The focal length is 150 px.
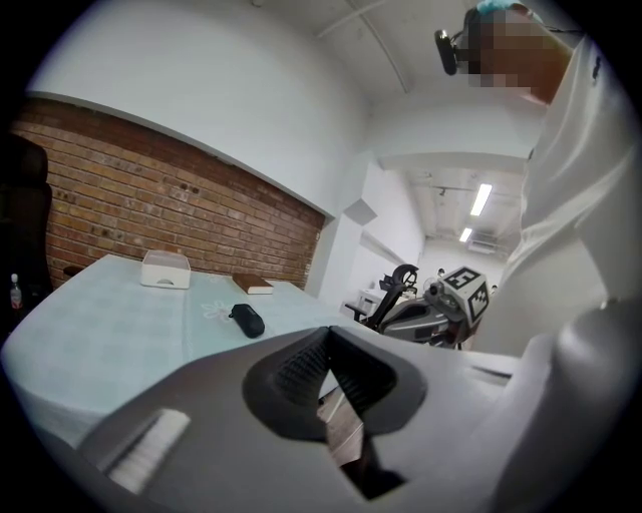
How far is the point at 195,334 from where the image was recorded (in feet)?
1.017

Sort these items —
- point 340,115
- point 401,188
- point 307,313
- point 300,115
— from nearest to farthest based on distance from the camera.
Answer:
point 307,313 → point 300,115 → point 340,115 → point 401,188

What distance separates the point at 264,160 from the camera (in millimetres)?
826

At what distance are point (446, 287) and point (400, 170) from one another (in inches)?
121.85

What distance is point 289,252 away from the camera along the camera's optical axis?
50.37 inches

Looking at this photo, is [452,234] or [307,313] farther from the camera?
[452,234]

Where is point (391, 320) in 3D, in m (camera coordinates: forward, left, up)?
(0.225, -0.111, -0.110)

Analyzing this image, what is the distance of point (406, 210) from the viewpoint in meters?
3.054

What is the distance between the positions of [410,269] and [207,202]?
1379mm

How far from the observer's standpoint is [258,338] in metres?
0.416

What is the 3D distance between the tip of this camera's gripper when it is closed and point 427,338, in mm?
191

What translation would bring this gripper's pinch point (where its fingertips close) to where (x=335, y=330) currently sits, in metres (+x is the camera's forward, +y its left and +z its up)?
(-0.008, 0.000, -0.002)

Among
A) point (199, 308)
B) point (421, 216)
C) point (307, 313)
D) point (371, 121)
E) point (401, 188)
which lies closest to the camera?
point (199, 308)

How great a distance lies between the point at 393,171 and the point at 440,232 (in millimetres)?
4133

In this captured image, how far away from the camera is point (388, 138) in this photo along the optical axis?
1311mm

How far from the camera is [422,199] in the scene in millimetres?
3441

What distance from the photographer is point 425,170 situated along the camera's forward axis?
7.839ft

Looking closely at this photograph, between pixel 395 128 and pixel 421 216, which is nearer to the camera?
pixel 395 128

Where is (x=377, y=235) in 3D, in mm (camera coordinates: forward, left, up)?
(2145, -790, 264)

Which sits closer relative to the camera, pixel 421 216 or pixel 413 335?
pixel 413 335

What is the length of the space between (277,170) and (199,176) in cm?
49.1

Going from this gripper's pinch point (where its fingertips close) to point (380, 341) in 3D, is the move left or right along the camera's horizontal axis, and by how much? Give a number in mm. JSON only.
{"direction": "right", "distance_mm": 26}

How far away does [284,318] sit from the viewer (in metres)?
0.605

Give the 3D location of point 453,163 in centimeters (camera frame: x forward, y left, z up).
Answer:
(99.9, -118.5, 82.5)

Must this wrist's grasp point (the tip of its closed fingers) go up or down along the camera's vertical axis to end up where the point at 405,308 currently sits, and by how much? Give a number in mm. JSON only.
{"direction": "down", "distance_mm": 46}

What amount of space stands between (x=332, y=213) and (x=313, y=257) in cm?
45.9

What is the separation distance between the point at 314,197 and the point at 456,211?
443.7 centimetres
